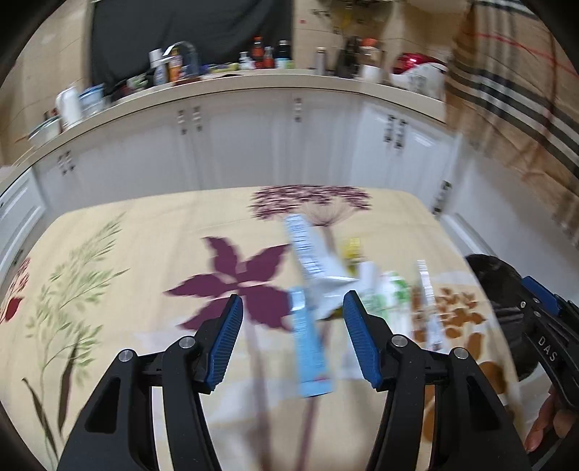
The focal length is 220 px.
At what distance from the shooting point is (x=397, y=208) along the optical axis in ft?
0.966

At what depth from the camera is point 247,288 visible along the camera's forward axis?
0.641 ft

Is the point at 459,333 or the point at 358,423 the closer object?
the point at 358,423

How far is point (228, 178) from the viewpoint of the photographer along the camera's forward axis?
1.020m

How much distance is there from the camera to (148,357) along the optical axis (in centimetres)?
6.7

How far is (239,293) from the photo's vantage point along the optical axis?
0.191 meters

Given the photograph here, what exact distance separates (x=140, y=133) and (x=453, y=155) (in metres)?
1.197

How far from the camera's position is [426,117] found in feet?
1.756

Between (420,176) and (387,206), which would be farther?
(420,176)

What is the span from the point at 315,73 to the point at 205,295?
1.473 metres

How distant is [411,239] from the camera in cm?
24.6

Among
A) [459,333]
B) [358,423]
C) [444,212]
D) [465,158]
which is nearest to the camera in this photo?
[358,423]

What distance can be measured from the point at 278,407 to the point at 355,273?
0.126m

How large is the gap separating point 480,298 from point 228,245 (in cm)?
29.3

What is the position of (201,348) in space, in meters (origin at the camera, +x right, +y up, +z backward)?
(-0.035, -0.040, -0.073)

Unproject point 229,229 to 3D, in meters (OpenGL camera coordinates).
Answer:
(-0.074, 0.016, -0.254)

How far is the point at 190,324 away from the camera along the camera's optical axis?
16.4 centimetres
